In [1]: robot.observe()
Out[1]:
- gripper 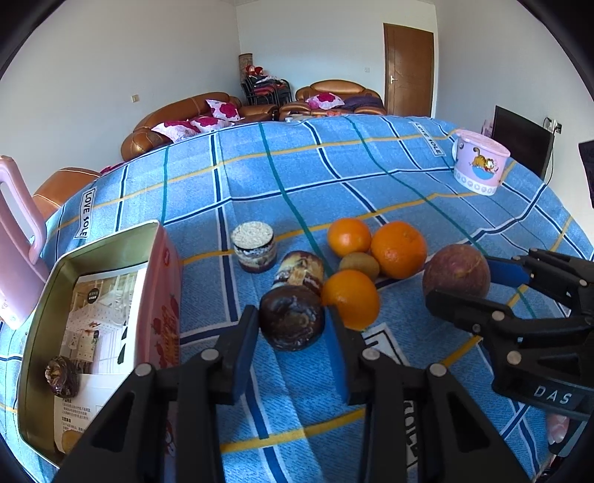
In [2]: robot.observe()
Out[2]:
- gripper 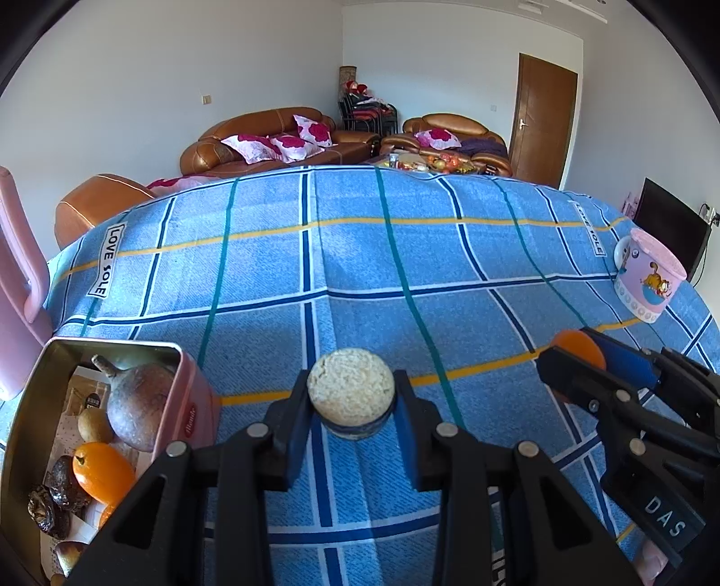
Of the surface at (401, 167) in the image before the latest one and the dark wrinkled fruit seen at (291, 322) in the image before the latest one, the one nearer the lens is the dark wrinkled fruit seen at (291, 322) in the image before the latest one.
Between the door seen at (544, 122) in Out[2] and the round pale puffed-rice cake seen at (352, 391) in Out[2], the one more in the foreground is the round pale puffed-rice cake.
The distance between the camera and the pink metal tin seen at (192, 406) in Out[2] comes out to 10.9cm.
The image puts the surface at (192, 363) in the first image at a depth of 7.0cm.
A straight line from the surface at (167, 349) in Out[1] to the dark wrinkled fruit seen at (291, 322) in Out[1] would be 8.1cm long.
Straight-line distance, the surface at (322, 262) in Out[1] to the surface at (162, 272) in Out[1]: 11.4cm.
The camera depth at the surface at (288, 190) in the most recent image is 25.8cm.
